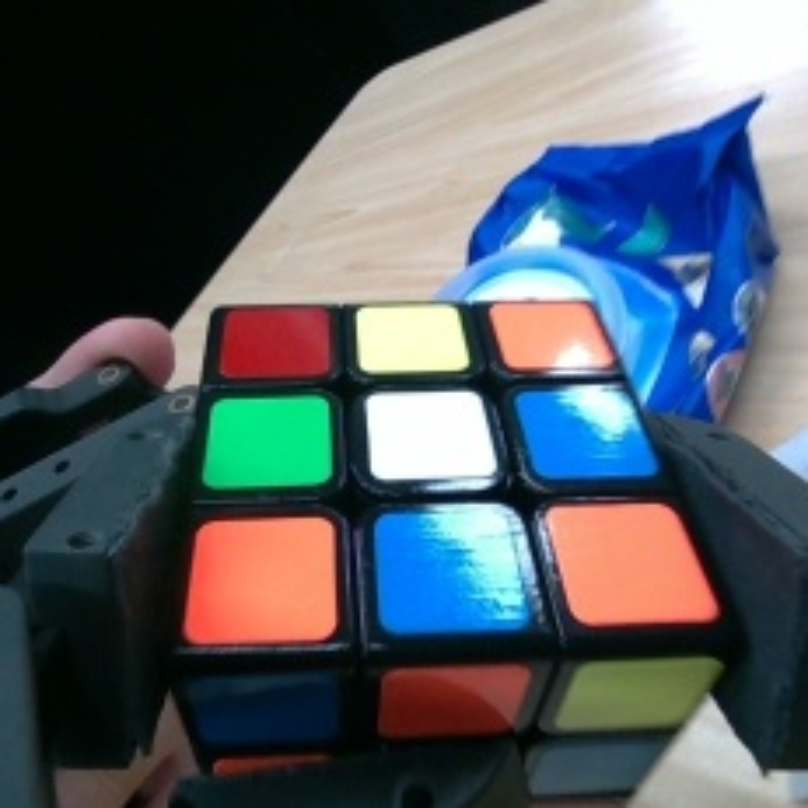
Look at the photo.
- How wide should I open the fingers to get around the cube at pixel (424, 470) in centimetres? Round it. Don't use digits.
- Six centimetres.
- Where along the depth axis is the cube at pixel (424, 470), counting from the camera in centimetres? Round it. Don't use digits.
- Nine centimetres.
